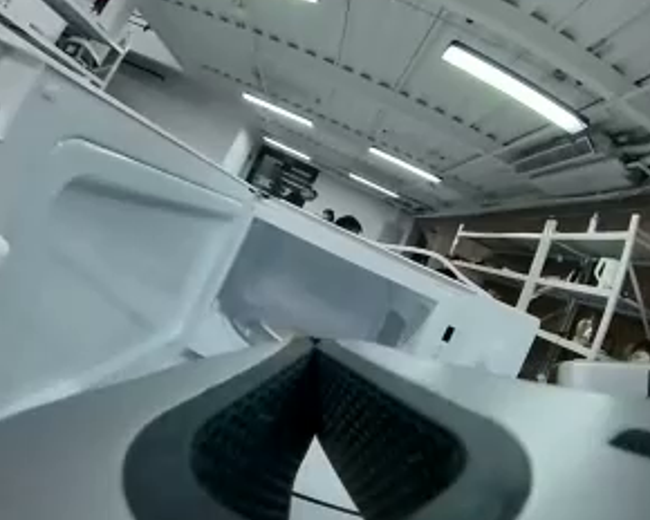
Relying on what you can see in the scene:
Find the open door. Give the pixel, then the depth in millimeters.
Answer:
[59,261], 155 millimeters

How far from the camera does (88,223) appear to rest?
0.166 metres

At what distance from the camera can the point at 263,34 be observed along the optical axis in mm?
3154

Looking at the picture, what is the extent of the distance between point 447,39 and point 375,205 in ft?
9.505

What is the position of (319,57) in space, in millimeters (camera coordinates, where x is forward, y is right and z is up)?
(3297, -45, 2235)

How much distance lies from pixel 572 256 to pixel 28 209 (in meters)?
3.691

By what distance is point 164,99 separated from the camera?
4038mm

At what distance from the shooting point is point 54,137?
106mm

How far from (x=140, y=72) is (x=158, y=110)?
70.0cm

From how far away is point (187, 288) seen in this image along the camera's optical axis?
1.202ft

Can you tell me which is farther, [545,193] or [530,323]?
[545,193]

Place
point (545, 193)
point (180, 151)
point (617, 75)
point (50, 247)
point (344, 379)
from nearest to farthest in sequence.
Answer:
point (344, 379), point (50, 247), point (180, 151), point (617, 75), point (545, 193)

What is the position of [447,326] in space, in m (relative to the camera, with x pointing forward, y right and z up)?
(0.445, 0.160, -0.090)

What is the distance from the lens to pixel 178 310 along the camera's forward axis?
0.374m

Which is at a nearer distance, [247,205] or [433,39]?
[247,205]

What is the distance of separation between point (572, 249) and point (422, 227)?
2414 mm

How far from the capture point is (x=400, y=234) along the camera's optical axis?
4.984 metres

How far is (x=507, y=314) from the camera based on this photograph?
0.420m
